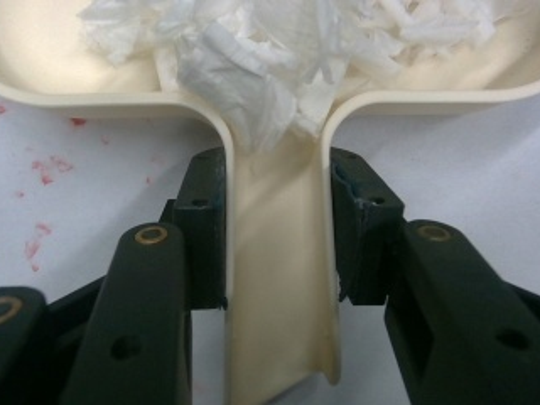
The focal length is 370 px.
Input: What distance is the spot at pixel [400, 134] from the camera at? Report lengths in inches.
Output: approximately 4 in
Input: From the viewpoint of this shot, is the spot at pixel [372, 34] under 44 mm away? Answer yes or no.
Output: no
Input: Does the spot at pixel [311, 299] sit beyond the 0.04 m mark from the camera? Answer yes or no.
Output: yes
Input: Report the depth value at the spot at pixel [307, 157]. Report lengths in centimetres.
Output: approximately 9 cm
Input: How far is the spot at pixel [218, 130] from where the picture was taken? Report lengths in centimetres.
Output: approximately 8 cm
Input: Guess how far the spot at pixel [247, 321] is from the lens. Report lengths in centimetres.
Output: approximately 9 cm
